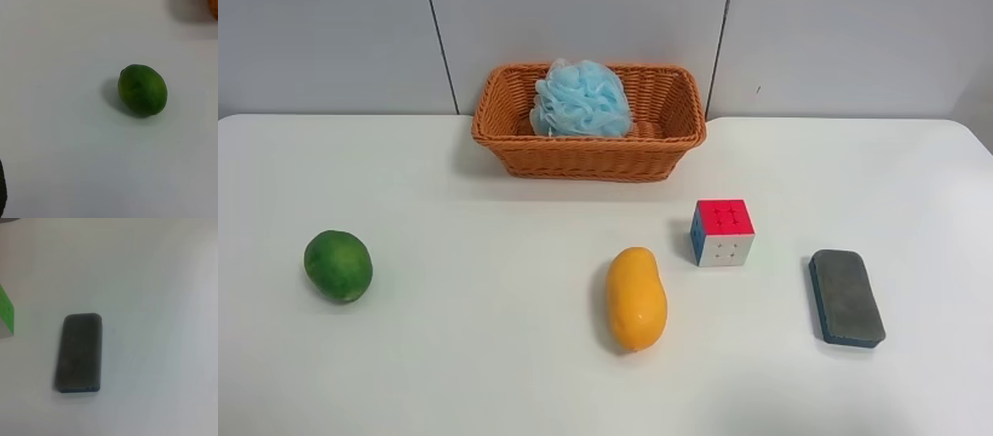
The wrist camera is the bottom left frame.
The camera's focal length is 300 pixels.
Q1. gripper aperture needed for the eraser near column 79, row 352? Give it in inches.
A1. 2.0in

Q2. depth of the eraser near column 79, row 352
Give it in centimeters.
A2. 34.4cm

